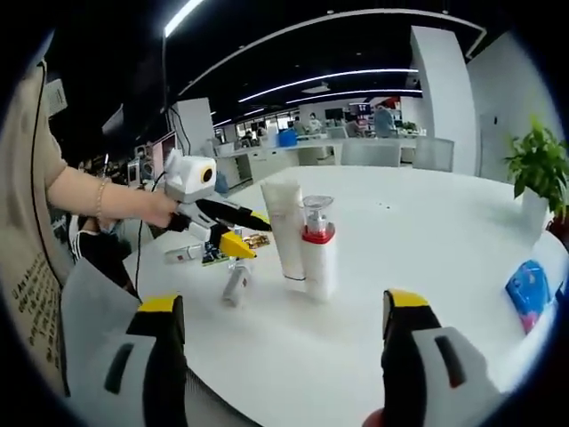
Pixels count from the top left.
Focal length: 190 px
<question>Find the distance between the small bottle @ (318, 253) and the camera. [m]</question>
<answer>The camera is 0.228 meters from the small bottle @ (318, 253).</answer>
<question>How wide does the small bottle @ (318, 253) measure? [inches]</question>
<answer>About 1.8 inches.</answer>
